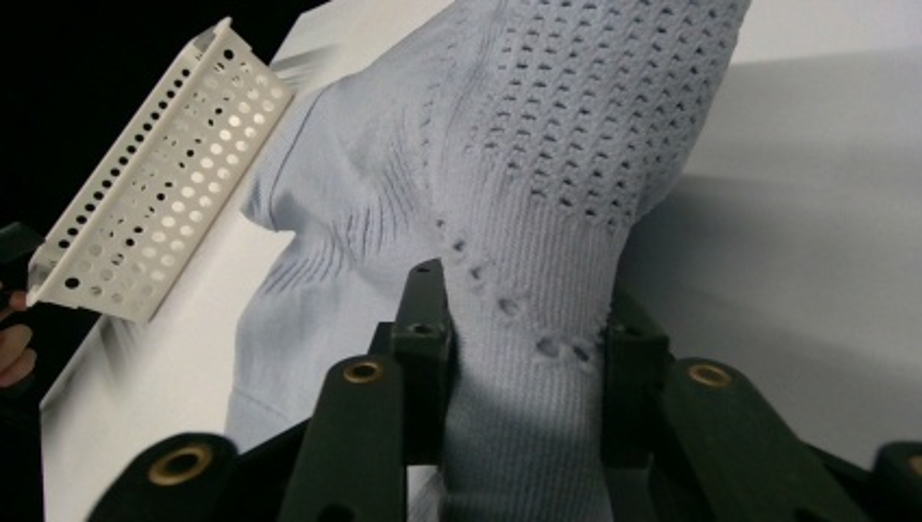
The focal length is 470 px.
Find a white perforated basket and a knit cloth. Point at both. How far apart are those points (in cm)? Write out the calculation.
White perforated basket: at (109, 259), depth ≈ 35.6 cm
Knit cloth: at (486, 157), depth ≈ 7.9 cm
Gap in the image plane ≈ 27.0 cm
Depth gap = 35.6 - 7.9 = 27.7 cm
Total distance = √(gap in the image plane² + depth gap²) = √(27.0² + 27.7²) = 38.7 cm
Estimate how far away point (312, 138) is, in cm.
14.3
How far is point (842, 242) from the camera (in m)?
0.105
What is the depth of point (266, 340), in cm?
16.3
